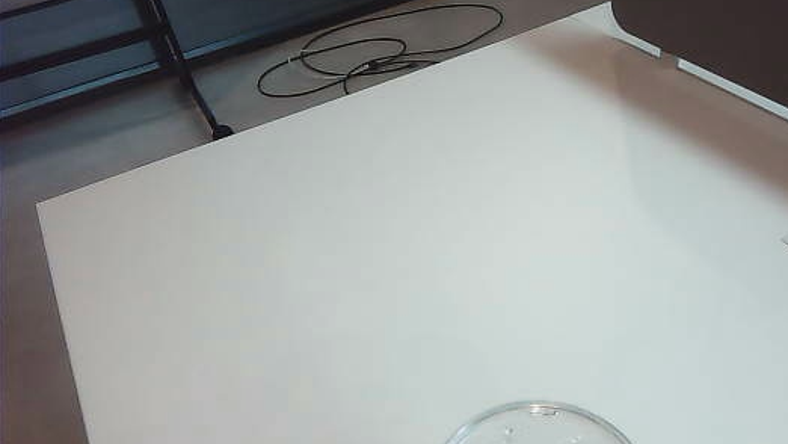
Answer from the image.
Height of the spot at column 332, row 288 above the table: 0 millimetres
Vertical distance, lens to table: 401 millimetres
